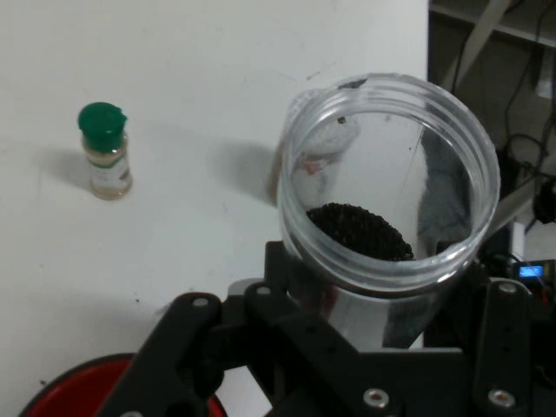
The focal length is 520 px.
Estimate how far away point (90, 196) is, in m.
0.505
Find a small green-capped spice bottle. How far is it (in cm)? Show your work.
Pixel: (101, 121)
Edges: (86, 152), (126, 149)
Apparent size = √((126 − 86)² + (152 − 149)²) = 40 px
Actual size ≈ 3.3 cm
Depth = focal length × actual size ÷ apparent size = 520 × 3.3 ÷ 40 = 42.9 cm
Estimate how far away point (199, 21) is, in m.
0.638
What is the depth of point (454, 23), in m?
1.547
